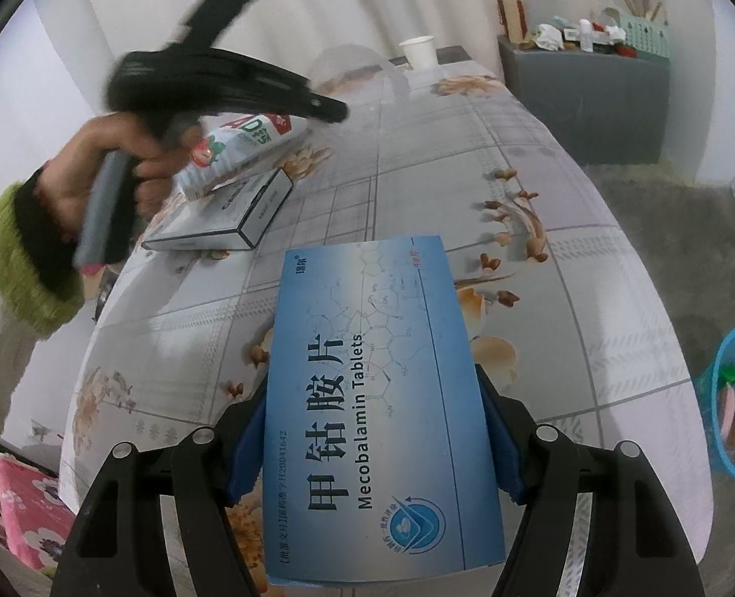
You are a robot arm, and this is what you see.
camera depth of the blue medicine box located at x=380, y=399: 0.095 meters
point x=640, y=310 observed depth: 0.099 meters
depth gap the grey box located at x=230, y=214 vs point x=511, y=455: 0.159 meters
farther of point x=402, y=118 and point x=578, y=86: Point x=578, y=86
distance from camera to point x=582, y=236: 0.131 meters
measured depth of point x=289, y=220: 0.240 meters
